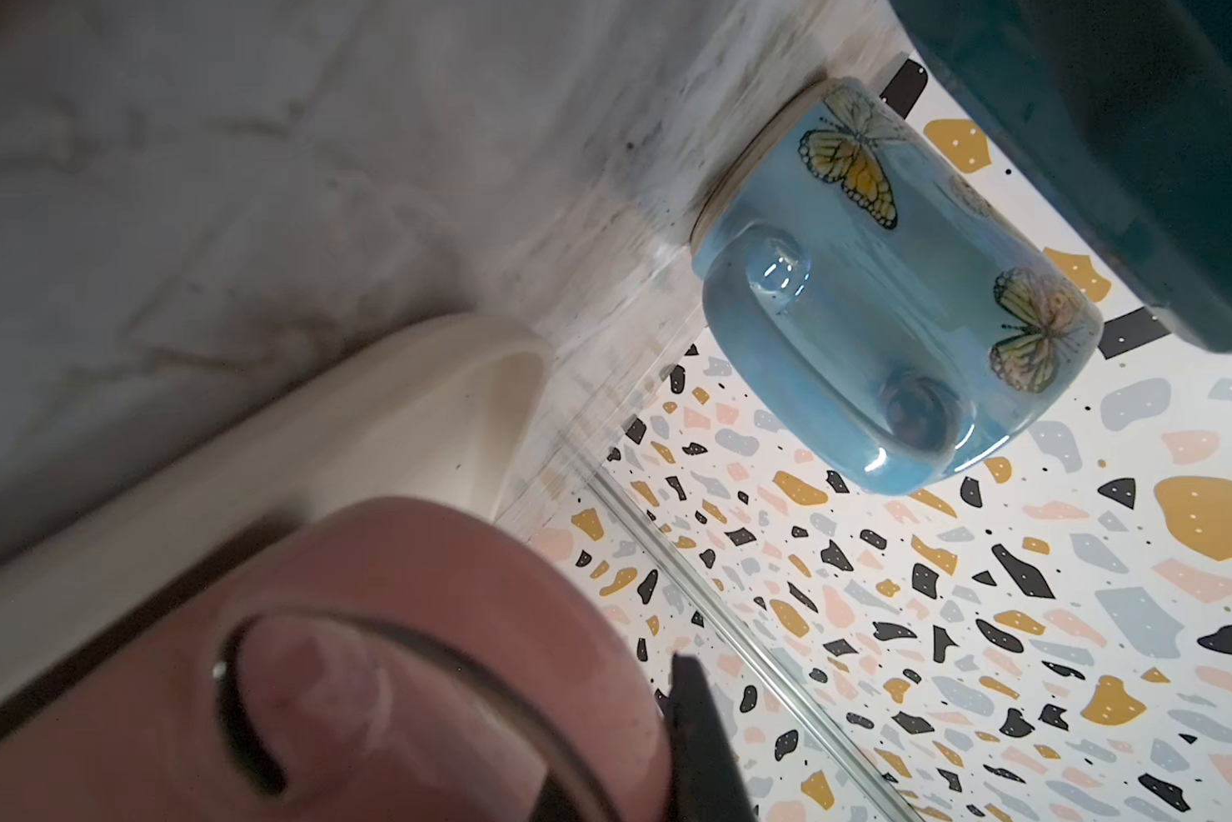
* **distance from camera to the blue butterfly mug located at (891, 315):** 16.6 cm
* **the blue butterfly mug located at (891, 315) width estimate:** 11.1 cm
